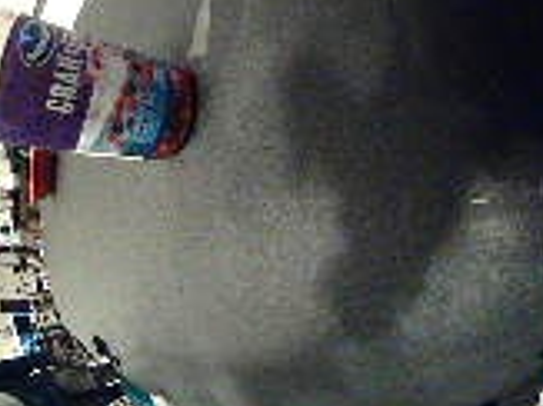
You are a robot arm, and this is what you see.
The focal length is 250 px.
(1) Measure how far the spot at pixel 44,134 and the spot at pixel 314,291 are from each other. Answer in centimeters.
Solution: about 13.5 centimeters
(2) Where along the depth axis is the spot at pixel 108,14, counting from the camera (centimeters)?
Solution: about 29.2 centimeters
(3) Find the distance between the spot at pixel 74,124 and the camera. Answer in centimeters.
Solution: about 9.1 centimeters
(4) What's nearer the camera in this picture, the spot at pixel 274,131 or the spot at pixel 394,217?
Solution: the spot at pixel 394,217
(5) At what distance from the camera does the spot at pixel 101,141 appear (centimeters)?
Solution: about 10.8 centimeters
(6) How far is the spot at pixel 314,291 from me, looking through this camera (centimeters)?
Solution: about 11.4 centimeters
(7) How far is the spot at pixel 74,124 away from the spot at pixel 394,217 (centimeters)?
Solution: about 13.7 centimeters
